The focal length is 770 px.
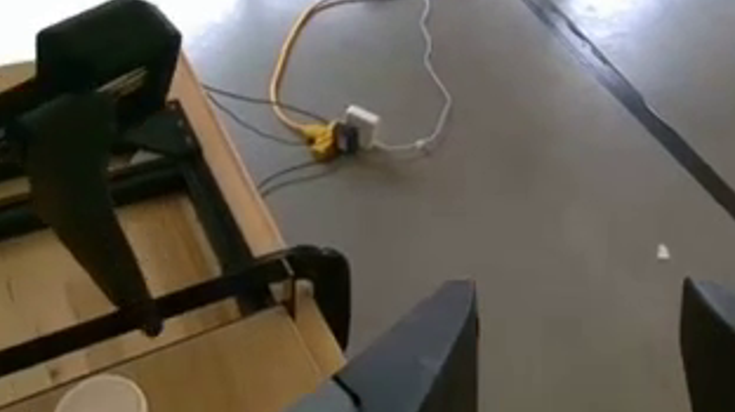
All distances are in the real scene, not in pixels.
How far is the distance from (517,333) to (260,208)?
104.9cm

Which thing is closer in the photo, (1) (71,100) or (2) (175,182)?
(1) (71,100)

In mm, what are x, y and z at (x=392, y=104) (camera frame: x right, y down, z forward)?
(70, -258, 1959)

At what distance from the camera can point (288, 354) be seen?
39.4 centimetres

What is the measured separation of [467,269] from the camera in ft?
5.339

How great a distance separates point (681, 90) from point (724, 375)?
220.2 centimetres

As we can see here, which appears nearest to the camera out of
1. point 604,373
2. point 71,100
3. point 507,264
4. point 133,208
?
point 71,100

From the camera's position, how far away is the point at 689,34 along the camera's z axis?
226.6 centimetres

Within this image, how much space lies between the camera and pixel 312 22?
2150 millimetres

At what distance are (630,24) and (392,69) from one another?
80.7 centimetres

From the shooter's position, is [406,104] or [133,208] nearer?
[133,208]

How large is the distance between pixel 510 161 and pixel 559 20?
0.662 m

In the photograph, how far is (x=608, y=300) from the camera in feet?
5.207

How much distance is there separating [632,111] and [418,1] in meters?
0.720

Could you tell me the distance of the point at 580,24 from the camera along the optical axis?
2.251m

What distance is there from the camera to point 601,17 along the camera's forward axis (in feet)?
7.509

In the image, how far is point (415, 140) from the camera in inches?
73.99

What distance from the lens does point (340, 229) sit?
1.687 m

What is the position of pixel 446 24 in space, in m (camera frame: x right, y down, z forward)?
(0.233, -0.527, 2.195)

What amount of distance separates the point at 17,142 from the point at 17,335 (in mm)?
283

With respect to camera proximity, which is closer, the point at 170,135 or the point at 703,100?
the point at 170,135

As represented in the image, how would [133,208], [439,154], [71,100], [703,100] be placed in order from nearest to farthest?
[71,100]
[133,208]
[439,154]
[703,100]

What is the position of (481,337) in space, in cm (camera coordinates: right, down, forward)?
(23.2, 26.3, 152.0)
